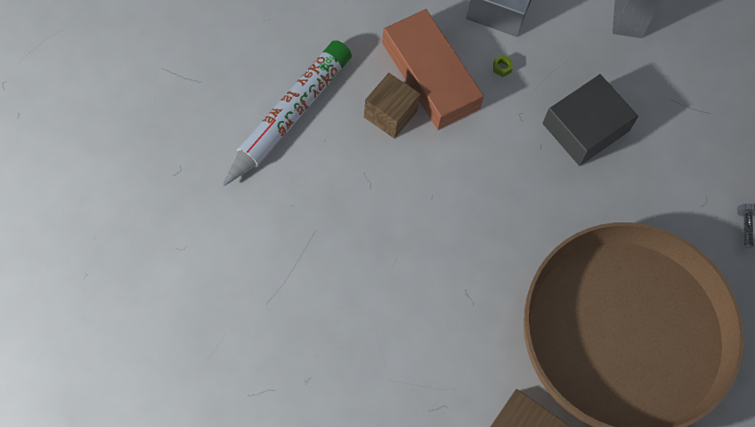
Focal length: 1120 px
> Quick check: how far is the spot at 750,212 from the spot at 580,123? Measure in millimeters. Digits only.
130
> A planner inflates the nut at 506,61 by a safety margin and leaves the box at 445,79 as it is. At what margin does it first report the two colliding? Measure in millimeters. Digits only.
24
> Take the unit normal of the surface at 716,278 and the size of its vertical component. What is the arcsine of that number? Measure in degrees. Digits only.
7
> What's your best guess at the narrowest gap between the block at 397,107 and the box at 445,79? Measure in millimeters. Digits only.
5
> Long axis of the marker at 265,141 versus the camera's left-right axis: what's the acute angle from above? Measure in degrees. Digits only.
54
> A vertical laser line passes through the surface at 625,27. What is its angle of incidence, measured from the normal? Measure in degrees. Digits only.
90
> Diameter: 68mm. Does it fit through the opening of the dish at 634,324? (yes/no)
yes
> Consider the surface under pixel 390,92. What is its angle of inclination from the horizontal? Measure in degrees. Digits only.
0
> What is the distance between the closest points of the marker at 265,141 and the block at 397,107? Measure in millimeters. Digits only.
33
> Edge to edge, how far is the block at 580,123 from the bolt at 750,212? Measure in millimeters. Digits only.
90
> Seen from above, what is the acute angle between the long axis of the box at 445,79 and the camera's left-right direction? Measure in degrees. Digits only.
61
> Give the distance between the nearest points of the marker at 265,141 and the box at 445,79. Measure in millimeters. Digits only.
27
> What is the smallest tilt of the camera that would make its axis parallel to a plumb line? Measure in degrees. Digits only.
22
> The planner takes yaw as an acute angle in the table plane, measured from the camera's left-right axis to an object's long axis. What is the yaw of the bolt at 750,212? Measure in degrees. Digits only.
84
